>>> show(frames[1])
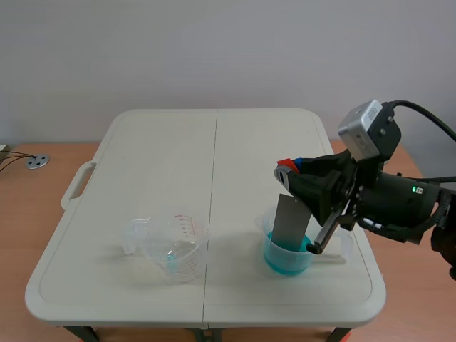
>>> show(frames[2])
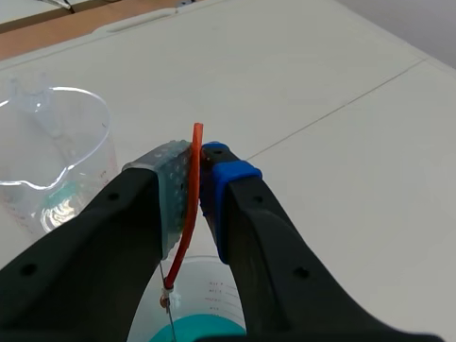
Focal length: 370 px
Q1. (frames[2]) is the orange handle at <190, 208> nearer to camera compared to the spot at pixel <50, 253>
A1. Nope

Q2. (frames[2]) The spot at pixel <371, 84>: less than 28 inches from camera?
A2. Yep

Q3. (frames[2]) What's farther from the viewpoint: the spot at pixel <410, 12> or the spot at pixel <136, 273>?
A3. The spot at pixel <410, 12>

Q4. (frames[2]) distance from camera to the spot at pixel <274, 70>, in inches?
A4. About 17.3 inches

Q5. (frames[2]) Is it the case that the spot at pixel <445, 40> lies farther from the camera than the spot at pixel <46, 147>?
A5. Yep

